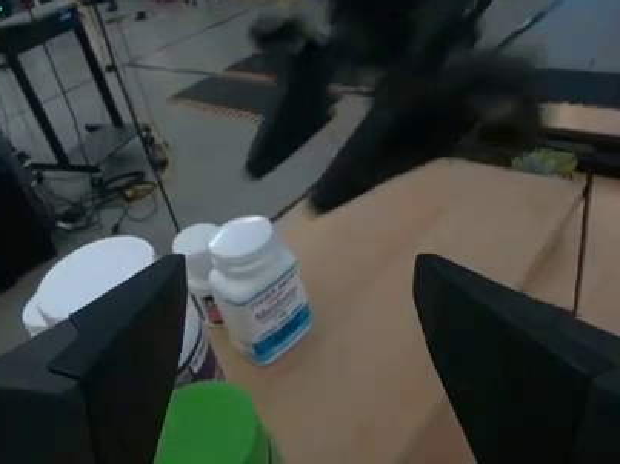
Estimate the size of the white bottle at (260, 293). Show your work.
Real size: about 8.9 cm
Endpoints: (236, 221), (280, 353)
Size in pixels = sqrt((280 - 236)^2 + (353 - 221)^2) = 139 px
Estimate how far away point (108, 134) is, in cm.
341.3
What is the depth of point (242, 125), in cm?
323.6
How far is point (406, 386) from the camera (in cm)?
27.7
